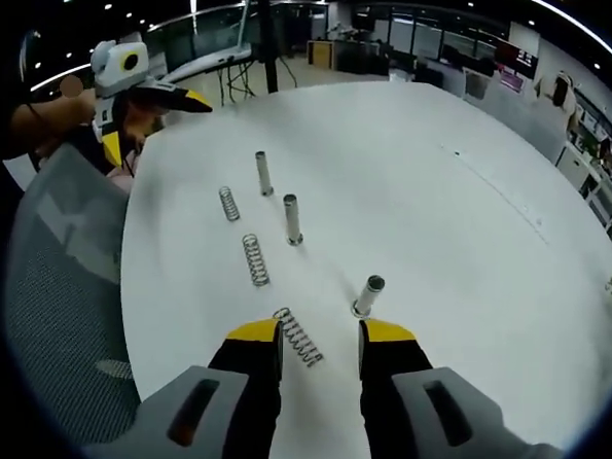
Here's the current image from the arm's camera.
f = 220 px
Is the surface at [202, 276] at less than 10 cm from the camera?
No.
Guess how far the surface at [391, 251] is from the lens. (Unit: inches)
8.2 in.
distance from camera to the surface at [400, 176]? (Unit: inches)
11.3 in.
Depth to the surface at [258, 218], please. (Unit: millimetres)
242 mm.
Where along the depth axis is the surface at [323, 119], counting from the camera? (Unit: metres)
0.412 m.
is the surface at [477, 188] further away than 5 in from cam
Yes.
